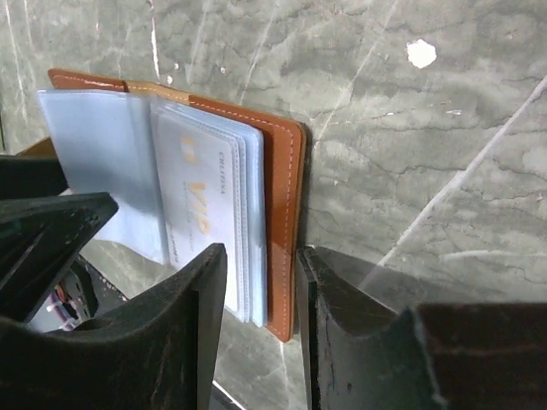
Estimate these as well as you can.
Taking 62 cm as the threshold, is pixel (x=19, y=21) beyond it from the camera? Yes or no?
No
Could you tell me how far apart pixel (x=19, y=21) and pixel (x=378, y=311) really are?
29.3 cm
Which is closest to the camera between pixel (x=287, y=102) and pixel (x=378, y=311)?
Pixel (x=378, y=311)
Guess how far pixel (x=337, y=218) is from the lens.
13.7 cm
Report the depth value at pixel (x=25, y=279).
17.9 cm
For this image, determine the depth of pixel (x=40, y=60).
25.6 cm
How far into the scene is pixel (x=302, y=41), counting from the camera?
12.0 cm
